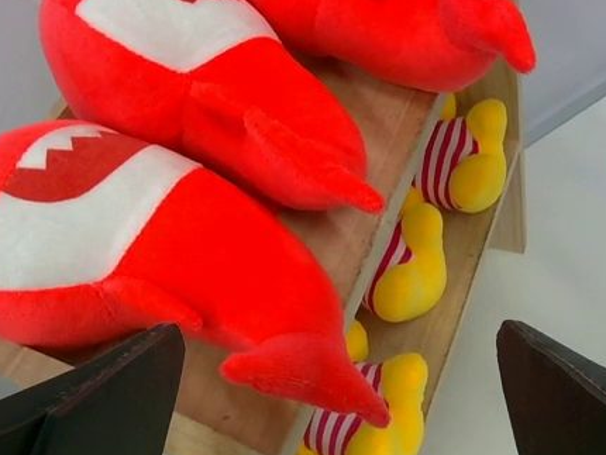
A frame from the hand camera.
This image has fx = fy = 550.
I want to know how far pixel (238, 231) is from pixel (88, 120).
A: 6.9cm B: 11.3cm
B: 11.3cm
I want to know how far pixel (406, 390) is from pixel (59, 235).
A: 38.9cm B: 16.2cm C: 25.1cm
C: 25.1cm
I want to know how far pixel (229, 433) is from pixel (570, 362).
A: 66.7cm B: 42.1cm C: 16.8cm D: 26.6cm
C: 16.8cm
